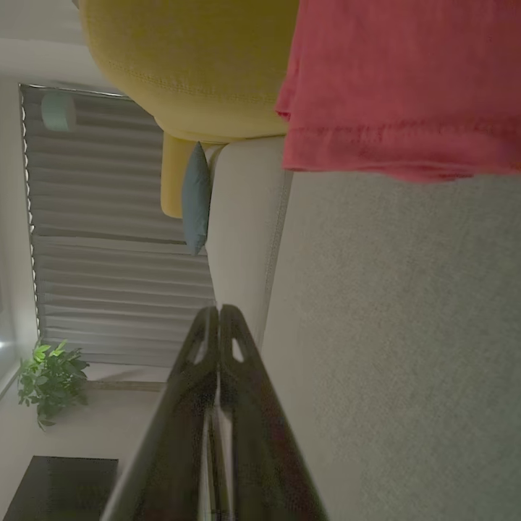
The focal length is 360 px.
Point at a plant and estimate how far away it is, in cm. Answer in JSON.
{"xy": [52, 377], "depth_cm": 347.6}
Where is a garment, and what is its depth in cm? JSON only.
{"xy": [444, 89], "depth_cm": 9.7}
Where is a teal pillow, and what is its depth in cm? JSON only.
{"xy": [197, 181], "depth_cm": 175.5}
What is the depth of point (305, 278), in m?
0.321
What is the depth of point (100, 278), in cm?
406.0
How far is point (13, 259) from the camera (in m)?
3.912
